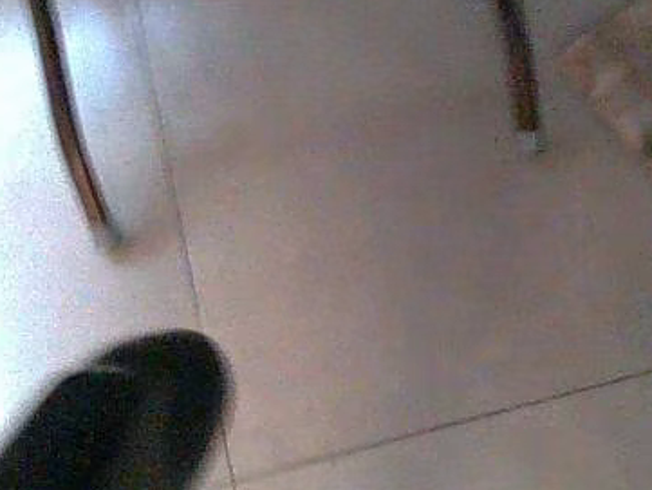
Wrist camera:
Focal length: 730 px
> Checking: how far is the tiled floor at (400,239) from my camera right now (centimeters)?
Depth: 66.3 cm.
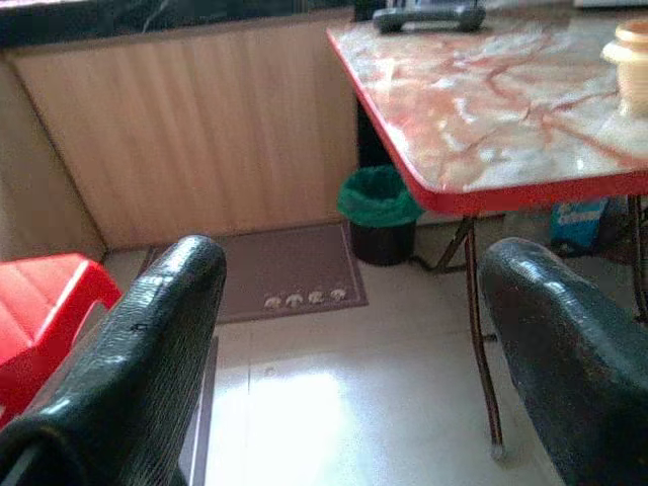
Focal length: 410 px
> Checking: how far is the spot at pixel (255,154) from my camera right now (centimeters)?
Depth: 135.4 cm.
